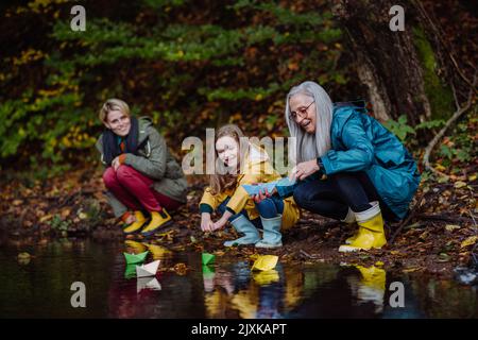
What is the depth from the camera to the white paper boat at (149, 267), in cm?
555.1
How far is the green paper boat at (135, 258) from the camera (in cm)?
618.0
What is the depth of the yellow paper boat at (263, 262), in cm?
562.5
